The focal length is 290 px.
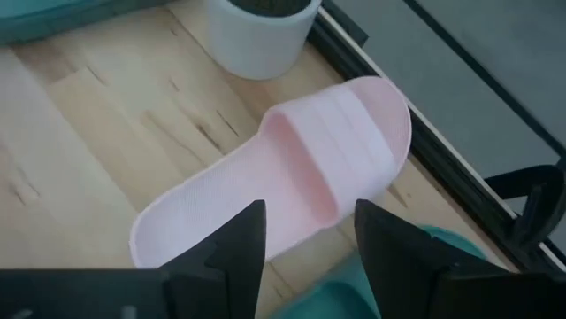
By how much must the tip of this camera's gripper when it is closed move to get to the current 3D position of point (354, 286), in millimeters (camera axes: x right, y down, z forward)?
(34, 62, 72)

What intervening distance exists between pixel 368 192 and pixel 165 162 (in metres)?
0.16

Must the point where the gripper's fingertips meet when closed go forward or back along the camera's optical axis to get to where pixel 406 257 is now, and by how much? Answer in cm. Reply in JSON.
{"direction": "back", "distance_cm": 4.0}

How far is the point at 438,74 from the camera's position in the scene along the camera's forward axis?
1445 millimetres

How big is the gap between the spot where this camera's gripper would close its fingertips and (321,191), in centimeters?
9.3

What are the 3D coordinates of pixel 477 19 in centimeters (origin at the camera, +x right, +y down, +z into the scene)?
(111.3, -80.9, 163.4)

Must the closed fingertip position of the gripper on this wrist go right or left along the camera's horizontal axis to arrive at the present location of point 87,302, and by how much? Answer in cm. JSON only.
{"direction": "left", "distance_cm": 3.6}

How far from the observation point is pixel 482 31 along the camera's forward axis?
1.61 meters

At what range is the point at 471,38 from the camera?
5.173ft

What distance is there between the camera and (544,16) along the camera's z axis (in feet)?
5.79

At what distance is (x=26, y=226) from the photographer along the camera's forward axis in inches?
7.88

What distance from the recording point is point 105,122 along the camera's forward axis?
0.763ft

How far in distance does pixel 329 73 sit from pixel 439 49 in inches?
59.71

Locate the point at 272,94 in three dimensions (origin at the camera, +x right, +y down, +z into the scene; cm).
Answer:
(-1.1, -6.3, 27.3)

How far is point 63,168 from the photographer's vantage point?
0.708ft

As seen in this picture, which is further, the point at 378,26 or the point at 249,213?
the point at 378,26

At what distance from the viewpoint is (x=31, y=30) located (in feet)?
0.76

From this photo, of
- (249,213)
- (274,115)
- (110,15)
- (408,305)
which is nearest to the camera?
(408,305)

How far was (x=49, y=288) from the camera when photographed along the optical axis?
0.04 metres

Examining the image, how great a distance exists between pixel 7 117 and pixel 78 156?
0.198 feet

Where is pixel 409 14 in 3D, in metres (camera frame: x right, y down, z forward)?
(0.675, -0.786, 1.535)

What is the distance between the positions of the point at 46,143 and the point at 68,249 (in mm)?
83

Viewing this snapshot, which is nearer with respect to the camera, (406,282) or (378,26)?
(406,282)

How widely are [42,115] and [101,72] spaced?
0.06 metres

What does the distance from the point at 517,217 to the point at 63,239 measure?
379 mm

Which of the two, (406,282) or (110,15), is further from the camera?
(110,15)

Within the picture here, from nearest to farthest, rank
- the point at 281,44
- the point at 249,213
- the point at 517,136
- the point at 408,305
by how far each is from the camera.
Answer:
the point at 408,305 < the point at 249,213 < the point at 281,44 < the point at 517,136
